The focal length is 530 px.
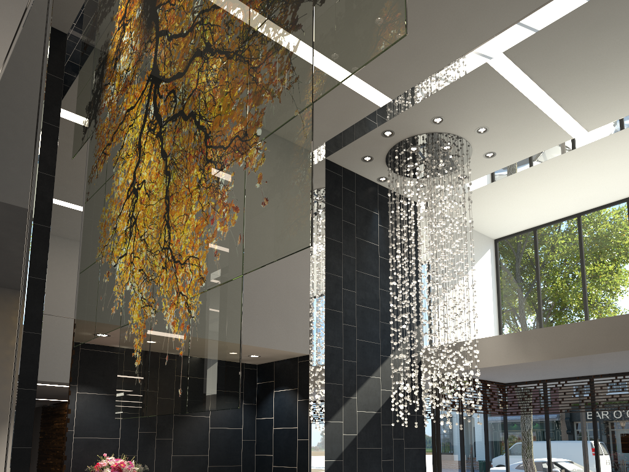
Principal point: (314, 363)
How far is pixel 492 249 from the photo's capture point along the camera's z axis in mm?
11367

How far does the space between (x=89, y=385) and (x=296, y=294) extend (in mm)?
3001

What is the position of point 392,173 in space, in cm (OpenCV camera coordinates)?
(127, -312, 869)

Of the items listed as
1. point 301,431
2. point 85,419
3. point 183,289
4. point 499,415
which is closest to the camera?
point 183,289

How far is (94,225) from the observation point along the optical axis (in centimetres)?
386

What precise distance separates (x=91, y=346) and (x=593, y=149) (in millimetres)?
7770

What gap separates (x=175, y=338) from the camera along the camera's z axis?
2.67 metres

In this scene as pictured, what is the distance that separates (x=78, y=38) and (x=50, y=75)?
0.62 m

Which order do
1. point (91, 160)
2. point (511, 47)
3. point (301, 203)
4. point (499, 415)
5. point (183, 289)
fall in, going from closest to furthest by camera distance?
point (301, 203)
point (183, 289)
point (91, 160)
point (511, 47)
point (499, 415)

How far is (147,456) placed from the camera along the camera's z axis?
7.17 meters

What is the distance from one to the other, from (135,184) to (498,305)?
935 centimetres

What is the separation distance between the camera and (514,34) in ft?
18.9

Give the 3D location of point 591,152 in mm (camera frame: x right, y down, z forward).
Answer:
(4211, -3203, 8060)

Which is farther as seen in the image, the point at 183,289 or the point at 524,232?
the point at 524,232

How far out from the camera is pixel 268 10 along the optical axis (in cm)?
232

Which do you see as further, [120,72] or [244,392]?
[244,392]

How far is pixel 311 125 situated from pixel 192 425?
6197 millimetres

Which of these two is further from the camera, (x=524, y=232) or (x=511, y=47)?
(x=524, y=232)

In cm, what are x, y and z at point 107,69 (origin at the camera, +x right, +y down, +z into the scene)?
(-158, -224, 404)

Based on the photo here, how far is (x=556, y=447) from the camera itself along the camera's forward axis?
32.8 feet

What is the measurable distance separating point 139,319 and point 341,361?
514cm

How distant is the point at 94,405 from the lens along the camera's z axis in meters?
6.78

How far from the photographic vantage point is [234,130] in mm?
2436
